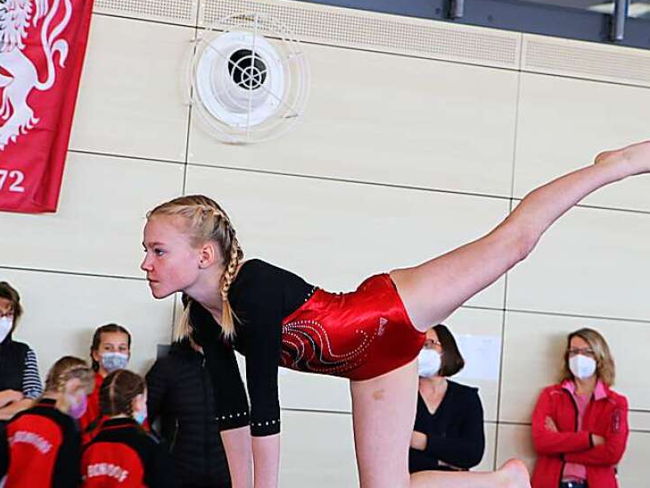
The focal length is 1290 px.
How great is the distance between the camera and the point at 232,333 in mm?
4062

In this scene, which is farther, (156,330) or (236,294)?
(156,330)

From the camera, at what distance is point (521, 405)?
8879 mm

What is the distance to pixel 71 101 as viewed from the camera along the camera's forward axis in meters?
7.93

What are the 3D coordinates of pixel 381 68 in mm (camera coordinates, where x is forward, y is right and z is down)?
(8681, 376, -1176)

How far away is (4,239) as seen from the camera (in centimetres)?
784

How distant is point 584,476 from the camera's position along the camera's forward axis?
330 inches

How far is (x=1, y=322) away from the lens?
24.5 feet

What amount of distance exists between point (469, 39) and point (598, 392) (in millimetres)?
2529

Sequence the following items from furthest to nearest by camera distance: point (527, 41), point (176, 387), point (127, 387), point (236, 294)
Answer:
point (527, 41) > point (176, 387) > point (127, 387) > point (236, 294)

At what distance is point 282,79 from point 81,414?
2.85 meters

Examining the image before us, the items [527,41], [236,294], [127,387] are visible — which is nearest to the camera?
[236,294]

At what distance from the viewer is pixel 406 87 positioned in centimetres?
874

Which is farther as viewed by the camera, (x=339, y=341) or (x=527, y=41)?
(x=527, y=41)

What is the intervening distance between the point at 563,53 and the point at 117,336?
3.73 metres

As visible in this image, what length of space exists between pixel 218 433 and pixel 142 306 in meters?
1.14

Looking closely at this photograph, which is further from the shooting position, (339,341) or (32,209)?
(32,209)

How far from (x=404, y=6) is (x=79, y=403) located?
3819 millimetres

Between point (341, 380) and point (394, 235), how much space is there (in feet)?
3.40

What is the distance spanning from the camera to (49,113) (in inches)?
311

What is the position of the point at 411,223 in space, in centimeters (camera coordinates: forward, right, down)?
(869, 58, -14)

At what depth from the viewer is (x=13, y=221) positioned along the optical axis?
7862 mm

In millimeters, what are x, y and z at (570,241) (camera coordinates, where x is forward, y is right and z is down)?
(9019, 1707, -18)
